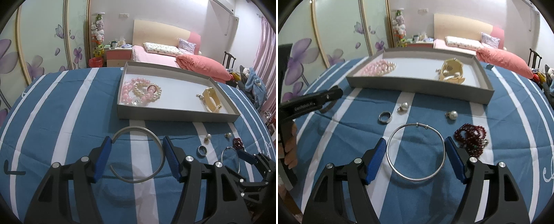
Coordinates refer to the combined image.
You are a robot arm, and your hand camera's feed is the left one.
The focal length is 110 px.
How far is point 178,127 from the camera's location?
0.191 m

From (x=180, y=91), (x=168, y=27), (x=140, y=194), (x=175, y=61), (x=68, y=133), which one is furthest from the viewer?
(x=168, y=27)

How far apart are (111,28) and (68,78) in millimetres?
1944

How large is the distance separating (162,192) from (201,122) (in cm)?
16.7

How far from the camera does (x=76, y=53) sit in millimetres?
1254

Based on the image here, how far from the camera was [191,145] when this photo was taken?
0.165 metres

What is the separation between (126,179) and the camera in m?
0.122

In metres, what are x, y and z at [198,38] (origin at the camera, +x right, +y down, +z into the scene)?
(1.333, -1.633, 1.615)

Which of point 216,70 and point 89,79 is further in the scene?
point 216,70

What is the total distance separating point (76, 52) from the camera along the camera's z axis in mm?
1255

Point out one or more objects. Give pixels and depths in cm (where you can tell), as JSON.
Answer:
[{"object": "open silver bangle", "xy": [158, 143]}, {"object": "grey tray", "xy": [172, 116], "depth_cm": 18.7}, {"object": "cream bracelet", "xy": [211, 99]}, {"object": "pink quilt", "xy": [201, 66], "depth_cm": 96.3}]

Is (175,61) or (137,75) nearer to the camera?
(137,75)

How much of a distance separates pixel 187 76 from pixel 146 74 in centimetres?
15.2

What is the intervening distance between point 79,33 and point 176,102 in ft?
6.056

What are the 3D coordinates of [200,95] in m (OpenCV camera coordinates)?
(0.190, -0.053, 0.276)

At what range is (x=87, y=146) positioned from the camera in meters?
0.148

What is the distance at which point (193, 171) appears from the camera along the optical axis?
6.0 centimetres

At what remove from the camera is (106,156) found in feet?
0.317
